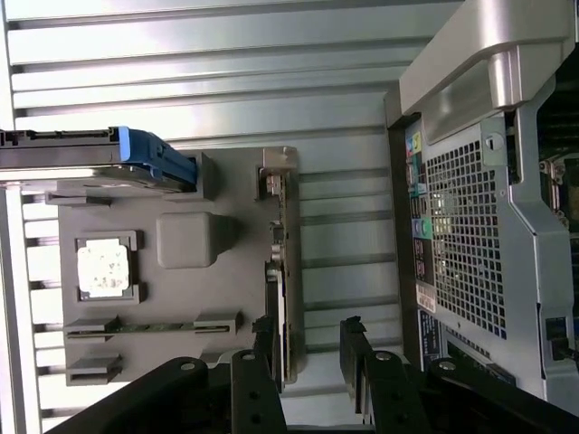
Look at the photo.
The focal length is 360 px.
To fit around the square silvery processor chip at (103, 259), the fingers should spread 4.4 cm.
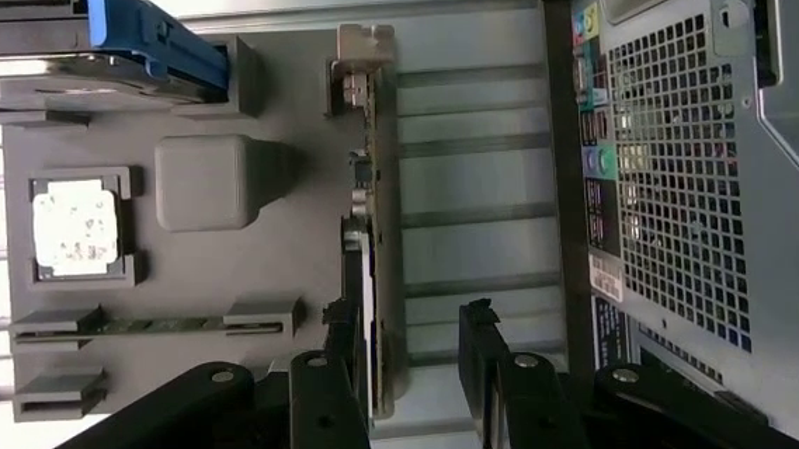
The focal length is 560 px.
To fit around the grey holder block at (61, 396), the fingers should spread 2.4 cm.
